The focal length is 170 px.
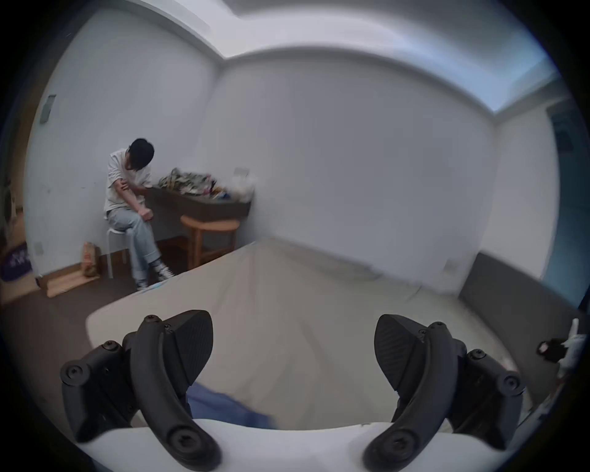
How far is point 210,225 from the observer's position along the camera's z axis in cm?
116.1

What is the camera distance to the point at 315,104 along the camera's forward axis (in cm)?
132.0

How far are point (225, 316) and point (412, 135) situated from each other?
178.6cm

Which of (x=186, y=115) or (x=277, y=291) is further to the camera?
(x=186, y=115)

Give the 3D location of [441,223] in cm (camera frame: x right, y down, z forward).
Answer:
(122.1, -11.1, 112.6)

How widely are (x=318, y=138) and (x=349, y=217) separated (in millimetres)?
740

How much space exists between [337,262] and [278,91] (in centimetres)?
180.9

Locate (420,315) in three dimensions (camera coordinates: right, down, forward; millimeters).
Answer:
(813, 512, 869)

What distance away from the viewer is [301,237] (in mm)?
1550

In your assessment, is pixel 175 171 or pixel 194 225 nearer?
pixel 194 225

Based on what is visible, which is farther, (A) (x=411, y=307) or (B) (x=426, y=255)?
(B) (x=426, y=255)

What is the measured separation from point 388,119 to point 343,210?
92.2 cm

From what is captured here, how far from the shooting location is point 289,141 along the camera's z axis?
1.46m

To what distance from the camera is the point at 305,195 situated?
1.49 metres

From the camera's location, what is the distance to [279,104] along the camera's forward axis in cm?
142.3

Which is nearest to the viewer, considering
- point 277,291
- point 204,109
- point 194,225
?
point 277,291

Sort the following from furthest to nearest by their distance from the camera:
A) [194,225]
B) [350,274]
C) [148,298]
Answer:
1. [350,274]
2. [194,225]
3. [148,298]

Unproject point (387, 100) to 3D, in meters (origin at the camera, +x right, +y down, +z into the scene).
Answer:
(0.818, -1.219, 1.105)

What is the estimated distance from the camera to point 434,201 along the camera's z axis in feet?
3.70

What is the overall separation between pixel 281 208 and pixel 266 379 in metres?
1.36

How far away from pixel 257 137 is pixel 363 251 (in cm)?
147.1

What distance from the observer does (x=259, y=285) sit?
0.89m

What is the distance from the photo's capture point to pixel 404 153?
3.798 ft
